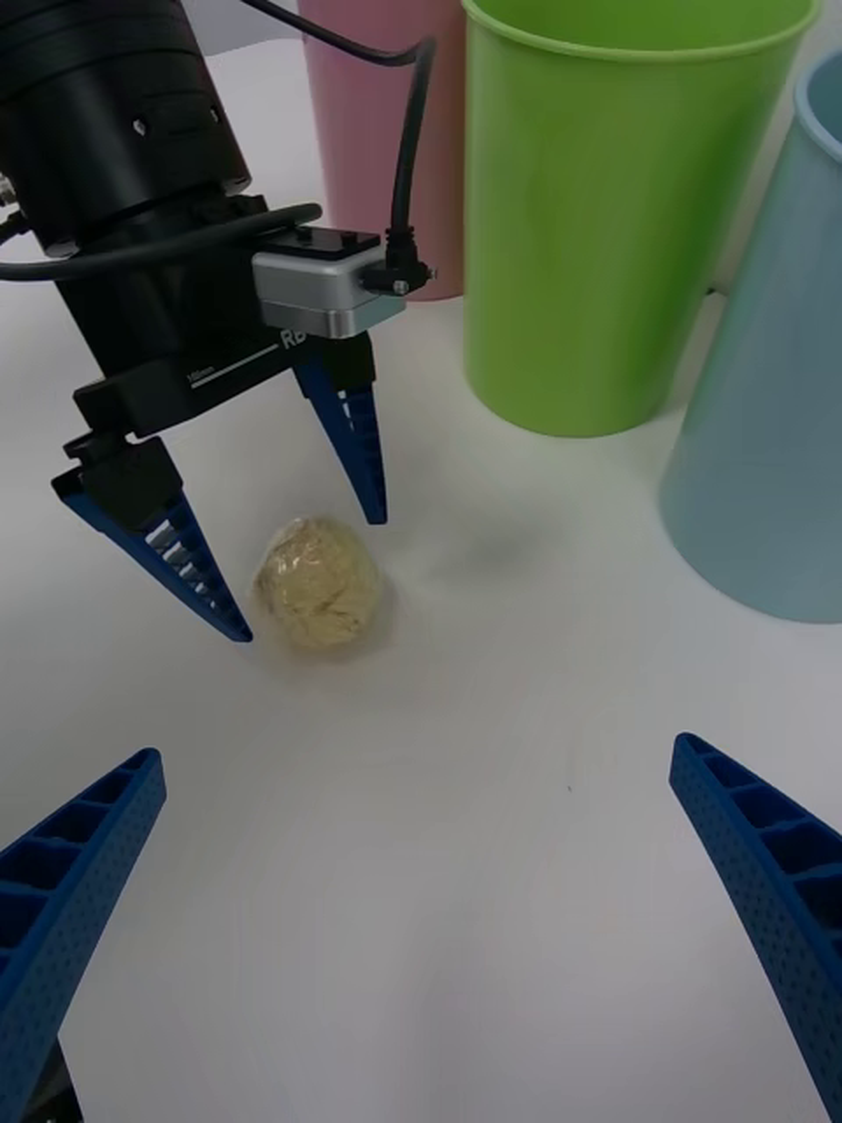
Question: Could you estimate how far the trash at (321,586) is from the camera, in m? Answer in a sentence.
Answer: The distance from the camera to the trash at (321,586) comes out to 0.336 meters.

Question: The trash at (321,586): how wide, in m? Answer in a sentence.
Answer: Side to side, the width of the trash at (321,586) is about 0.059 meters.

